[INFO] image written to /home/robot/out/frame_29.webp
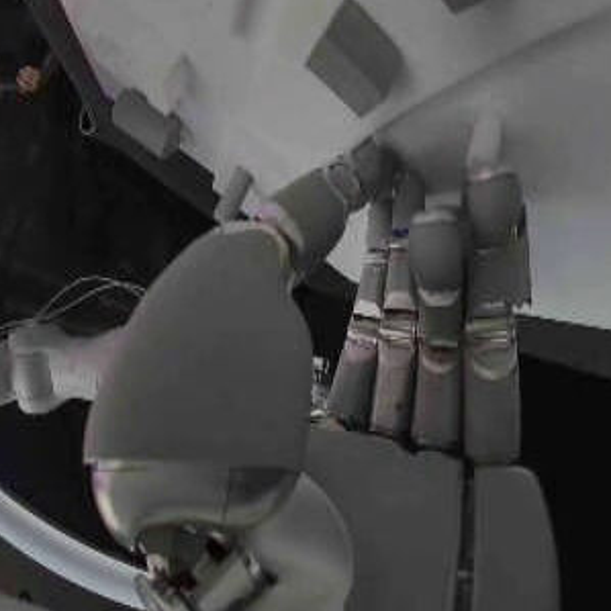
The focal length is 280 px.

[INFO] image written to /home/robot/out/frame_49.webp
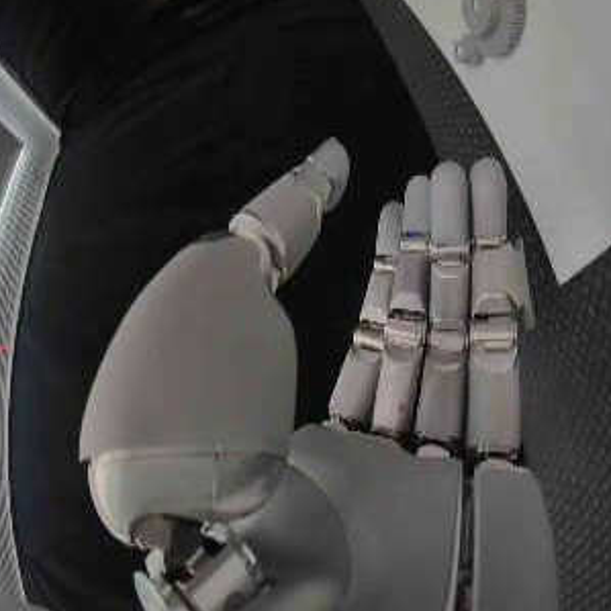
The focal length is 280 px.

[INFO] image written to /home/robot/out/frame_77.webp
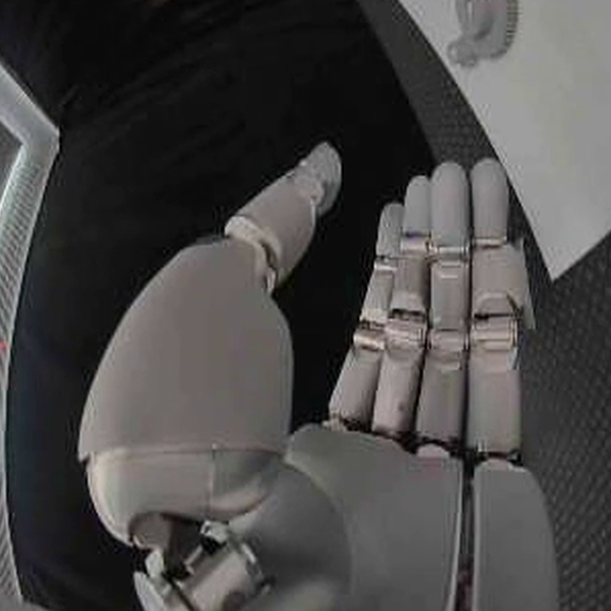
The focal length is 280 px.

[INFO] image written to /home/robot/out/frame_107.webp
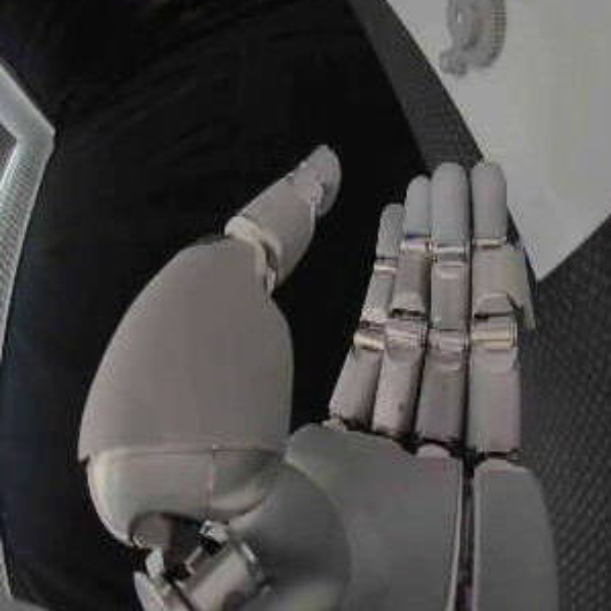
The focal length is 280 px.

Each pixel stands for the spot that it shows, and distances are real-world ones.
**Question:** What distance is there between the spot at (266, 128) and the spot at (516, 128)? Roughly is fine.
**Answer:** ~876 millimetres

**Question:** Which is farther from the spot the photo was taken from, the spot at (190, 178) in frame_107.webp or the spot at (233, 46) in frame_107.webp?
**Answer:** the spot at (233, 46) in frame_107.webp

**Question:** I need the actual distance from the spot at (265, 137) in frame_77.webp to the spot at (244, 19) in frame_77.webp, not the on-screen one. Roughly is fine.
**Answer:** ~685 millimetres

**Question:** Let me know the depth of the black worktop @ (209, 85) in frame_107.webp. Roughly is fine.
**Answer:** ~958 millimetres

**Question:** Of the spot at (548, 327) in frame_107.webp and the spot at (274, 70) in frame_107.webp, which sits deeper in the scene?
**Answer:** the spot at (274, 70) in frame_107.webp

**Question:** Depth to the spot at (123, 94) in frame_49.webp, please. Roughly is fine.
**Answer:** ~1017 millimetres

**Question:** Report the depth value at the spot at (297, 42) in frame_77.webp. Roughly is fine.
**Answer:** ~952 millimetres

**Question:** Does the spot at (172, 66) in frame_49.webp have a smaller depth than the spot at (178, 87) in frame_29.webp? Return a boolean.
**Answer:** false

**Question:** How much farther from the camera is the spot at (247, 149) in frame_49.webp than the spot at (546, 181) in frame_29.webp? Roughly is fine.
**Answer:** 772 millimetres

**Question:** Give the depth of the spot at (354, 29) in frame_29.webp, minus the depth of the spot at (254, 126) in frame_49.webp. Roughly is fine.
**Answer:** -811 millimetres

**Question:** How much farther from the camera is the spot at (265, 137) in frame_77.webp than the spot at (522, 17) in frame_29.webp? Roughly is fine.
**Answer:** 822 millimetres

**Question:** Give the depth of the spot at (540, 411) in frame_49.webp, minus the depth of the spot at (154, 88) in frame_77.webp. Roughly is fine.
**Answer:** -804 millimetres

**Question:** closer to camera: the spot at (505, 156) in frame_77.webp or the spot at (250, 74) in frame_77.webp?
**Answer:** the spot at (505, 156) in frame_77.webp

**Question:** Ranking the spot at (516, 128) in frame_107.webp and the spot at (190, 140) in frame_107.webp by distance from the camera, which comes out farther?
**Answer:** the spot at (190, 140) in frame_107.webp

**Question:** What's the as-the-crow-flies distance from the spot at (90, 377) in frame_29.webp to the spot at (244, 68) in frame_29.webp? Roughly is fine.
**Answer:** ~399 millimetres

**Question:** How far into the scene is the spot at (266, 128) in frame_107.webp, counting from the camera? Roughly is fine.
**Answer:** ~874 millimetres

